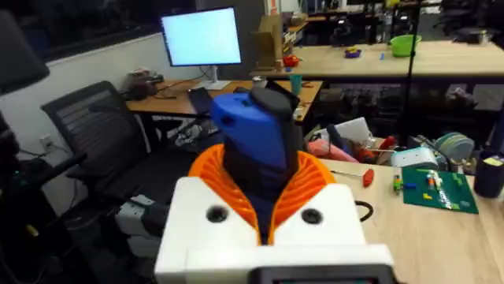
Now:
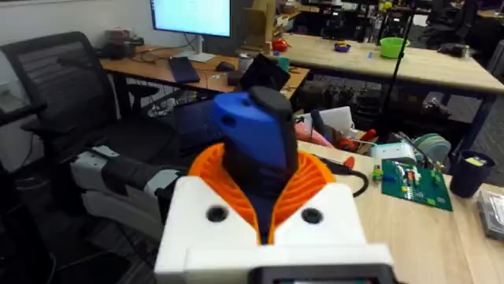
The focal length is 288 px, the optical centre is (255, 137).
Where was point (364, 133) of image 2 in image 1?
[383, 141]
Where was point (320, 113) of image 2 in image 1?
[336, 127]
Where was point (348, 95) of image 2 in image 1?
[367, 97]
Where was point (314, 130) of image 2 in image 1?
[332, 145]
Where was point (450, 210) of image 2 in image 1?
[476, 212]
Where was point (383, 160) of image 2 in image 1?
[402, 168]
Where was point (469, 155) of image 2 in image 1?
[487, 156]
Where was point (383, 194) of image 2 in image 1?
[405, 203]
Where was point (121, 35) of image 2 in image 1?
[142, 76]
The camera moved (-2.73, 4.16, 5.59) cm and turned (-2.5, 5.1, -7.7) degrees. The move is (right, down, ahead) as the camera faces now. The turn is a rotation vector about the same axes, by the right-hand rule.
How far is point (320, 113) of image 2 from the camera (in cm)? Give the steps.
Same point in image 1: (336, 127)
Lens distortion: small
Without the rotation = (336, 127) rotated by (2.5, -5.1, 7.7) degrees = (311, 124)
Disparity in y = 124 - 113 = 11 px
Pixels from centre = 124 - 137 = -13 px
Depth = (focal length * move down - pixels from centre * move ahead) / disparity = (288 * 4.16 - (-13) * 5.59) / 11 = (1198.08 - (-72.67)) / 11 = 1270.75 / 11 = 115.5 cm
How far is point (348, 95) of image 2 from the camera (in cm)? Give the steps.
Same point in image 1: (367, 97)
Lens distortion: small
Without the rotation = (367, 97) rotated by (2.5, -5.1, 7.7) degrees = (344, 99)
Disparity in x = 344 - 348 = -4 px, too small to triangulate
Depth: about 290.6 cm
